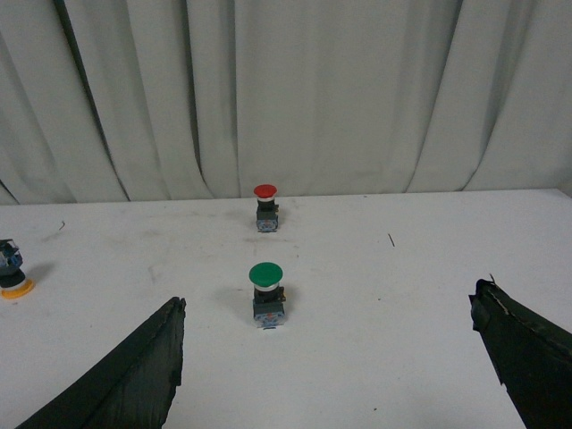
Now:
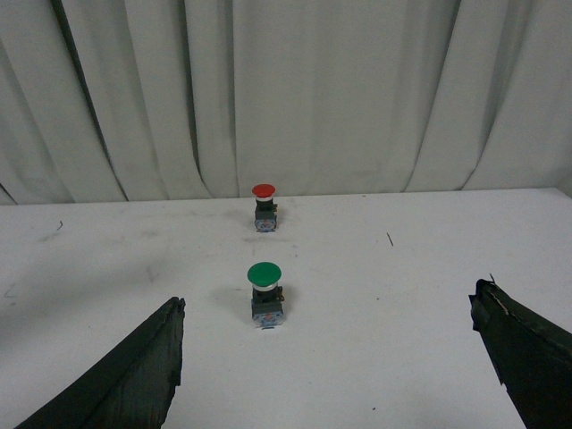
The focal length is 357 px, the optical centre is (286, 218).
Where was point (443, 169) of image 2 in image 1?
[445, 170]
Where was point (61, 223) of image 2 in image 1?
[63, 223]
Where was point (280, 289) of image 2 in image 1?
[281, 289]
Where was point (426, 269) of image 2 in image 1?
[427, 270]
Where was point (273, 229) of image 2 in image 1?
[275, 229]
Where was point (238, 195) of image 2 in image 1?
[239, 195]
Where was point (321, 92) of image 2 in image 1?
[323, 93]
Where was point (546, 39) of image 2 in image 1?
[548, 41]
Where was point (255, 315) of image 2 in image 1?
[256, 316]
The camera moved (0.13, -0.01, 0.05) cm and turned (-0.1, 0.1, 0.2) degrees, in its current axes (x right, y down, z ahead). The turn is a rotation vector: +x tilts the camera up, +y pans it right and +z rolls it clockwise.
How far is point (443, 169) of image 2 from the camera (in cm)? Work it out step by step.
In image 1: (445, 170)
Lens distortion: small
Without the rotation = (445, 170) rotated by (0.1, -0.1, -0.2) degrees = (444, 169)
Disparity in x = 444 - 443 = 1 px, too small to triangulate
Estimated depth ~ 67.2 cm
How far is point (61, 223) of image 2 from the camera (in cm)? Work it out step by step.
In image 1: (63, 223)
Lens distortion: small
Without the rotation = (63, 223) rotated by (0.1, -0.1, -0.2) degrees = (62, 223)
Disparity in x = 62 - 61 = 1 px, too small to triangulate
Estimated depth ~ 64.7 cm
